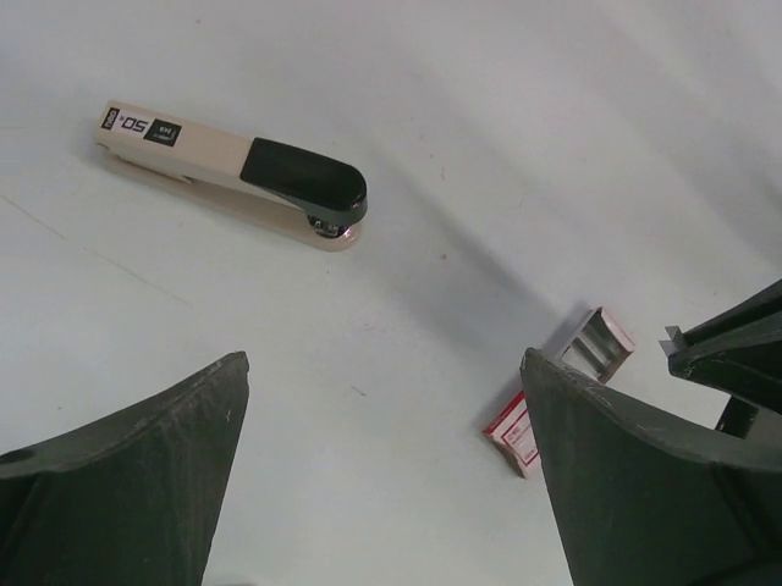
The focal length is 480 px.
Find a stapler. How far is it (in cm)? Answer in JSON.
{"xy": [232, 175], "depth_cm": 24.0}
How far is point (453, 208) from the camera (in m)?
0.327
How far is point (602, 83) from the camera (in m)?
0.383
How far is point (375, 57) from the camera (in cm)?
32.8
